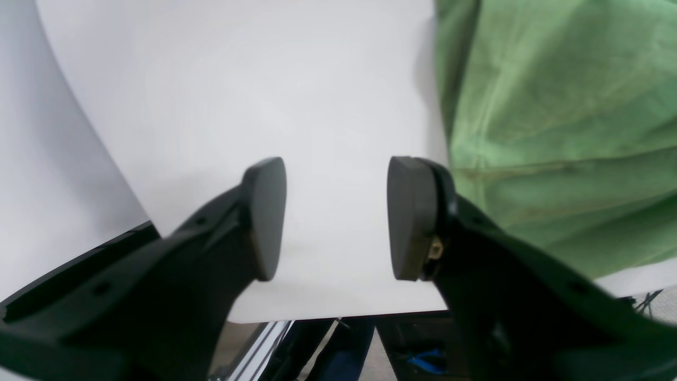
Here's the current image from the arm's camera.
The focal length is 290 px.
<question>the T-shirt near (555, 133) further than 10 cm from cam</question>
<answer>yep</answer>
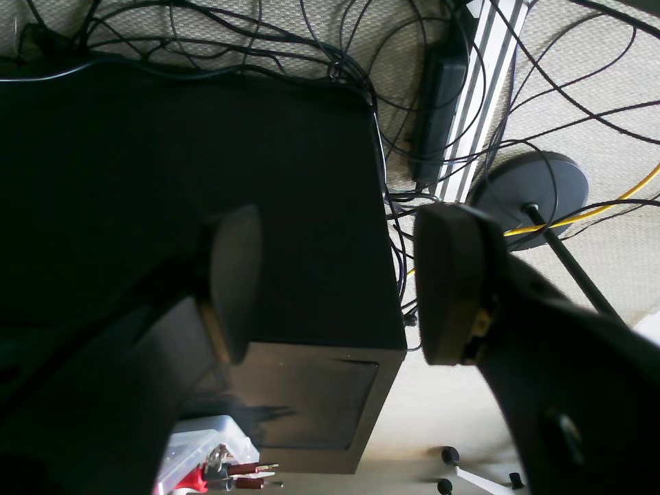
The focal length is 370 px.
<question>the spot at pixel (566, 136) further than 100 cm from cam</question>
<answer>nope</answer>
